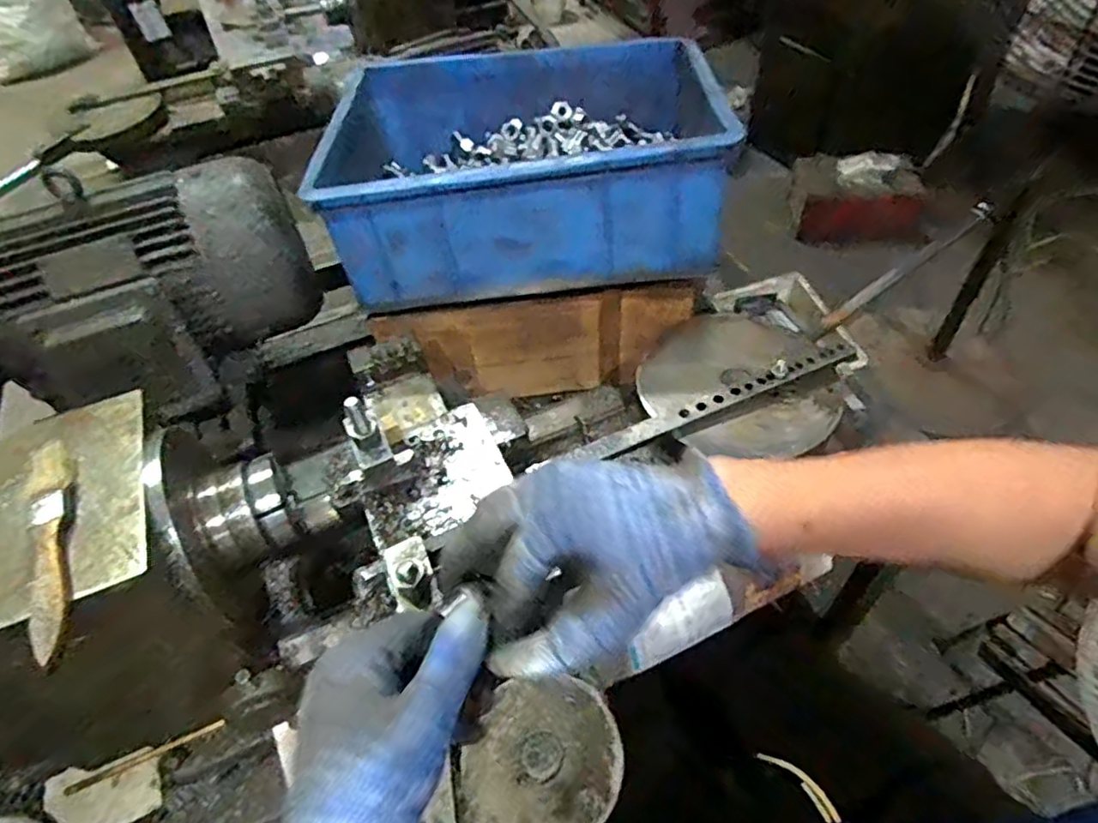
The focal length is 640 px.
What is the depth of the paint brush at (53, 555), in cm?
36.8
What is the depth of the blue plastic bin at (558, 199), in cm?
70.9
